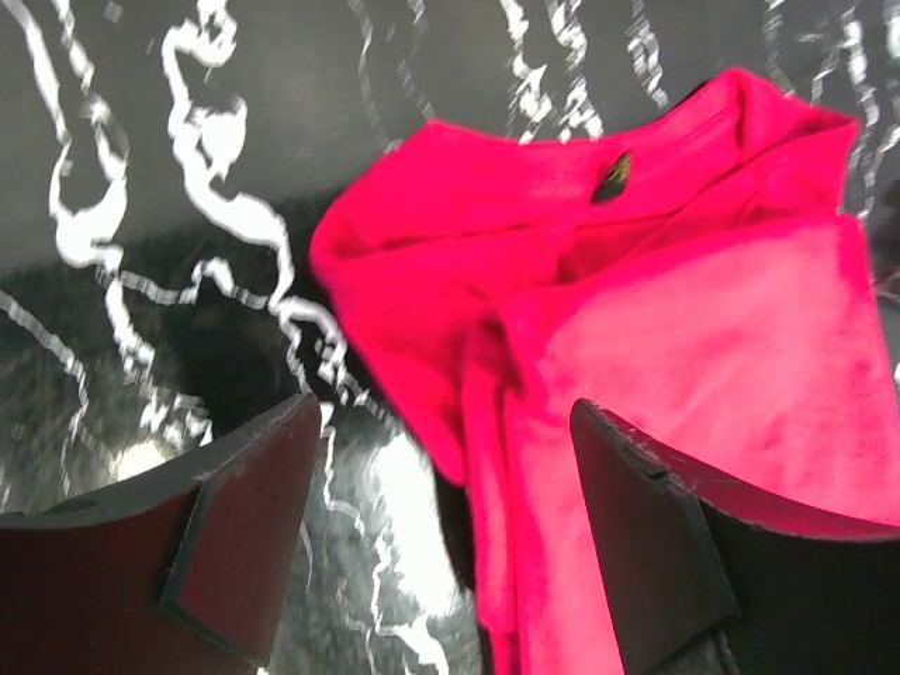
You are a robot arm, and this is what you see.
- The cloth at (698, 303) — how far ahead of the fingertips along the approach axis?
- Around 2.4 inches.
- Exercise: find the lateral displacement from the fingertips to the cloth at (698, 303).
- Right by 3.6 inches.
